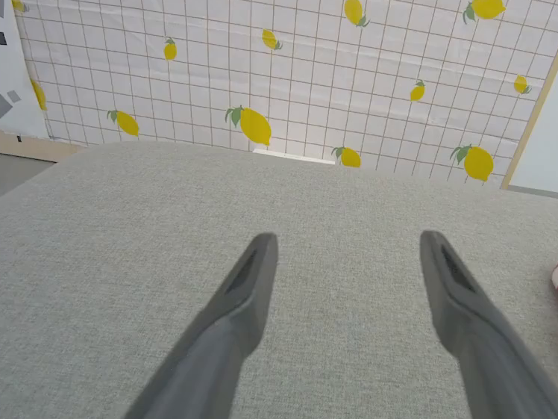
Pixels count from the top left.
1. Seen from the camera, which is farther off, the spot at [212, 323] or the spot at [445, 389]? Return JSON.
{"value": "spot at [445, 389]"}
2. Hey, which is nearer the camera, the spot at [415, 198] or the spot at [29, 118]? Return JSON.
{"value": "spot at [415, 198]"}
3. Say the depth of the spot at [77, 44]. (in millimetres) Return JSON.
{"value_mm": 924}
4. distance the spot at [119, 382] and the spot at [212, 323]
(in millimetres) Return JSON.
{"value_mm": 149}
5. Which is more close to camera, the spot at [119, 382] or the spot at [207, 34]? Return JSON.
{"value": "spot at [119, 382]"}
